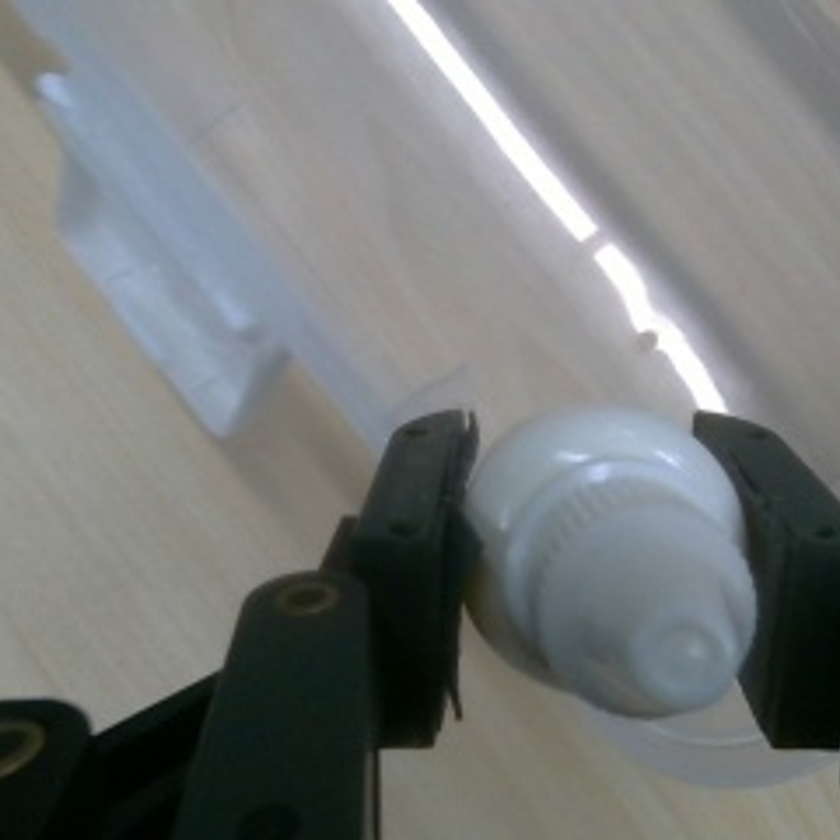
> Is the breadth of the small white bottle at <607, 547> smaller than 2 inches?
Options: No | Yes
Yes
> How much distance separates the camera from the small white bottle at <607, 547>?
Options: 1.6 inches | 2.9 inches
2.9 inches
